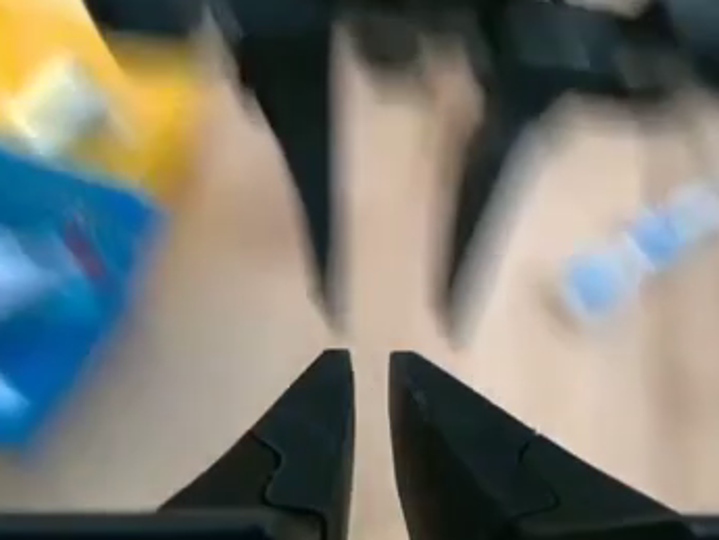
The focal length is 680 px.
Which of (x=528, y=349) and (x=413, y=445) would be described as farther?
(x=528, y=349)

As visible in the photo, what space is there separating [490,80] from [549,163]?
0.895 feet

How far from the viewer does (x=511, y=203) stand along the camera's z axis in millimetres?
409

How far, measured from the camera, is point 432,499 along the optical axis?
3.20 inches

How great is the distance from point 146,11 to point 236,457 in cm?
14.4

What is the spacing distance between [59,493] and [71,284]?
0.086 meters

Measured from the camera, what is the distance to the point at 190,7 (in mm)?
172

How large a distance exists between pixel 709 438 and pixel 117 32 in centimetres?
30.2

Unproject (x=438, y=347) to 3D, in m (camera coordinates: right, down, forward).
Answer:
(0.037, 0.037, 0.329)

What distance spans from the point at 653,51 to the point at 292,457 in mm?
165

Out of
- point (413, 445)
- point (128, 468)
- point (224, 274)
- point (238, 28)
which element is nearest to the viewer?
point (413, 445)

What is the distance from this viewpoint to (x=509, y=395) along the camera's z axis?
317mm

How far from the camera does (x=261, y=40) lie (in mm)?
168

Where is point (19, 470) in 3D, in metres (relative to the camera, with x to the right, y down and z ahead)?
(-0.134, 0.079, 0.256)

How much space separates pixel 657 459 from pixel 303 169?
0.737ft

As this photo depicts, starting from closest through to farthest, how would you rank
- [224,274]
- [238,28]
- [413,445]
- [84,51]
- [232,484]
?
[232,484] < [413,445] < [238,28] < [224,274] < [84,51]

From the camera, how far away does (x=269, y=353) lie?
31.1 centimetres

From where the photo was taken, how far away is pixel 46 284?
0.918 ft

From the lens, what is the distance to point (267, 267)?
34.5 centimetres

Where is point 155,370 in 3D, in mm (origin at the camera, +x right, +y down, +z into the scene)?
(-91, 45, 295)

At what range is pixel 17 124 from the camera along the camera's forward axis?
0.377 m

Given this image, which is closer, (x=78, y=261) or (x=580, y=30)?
(x=580, y=30)
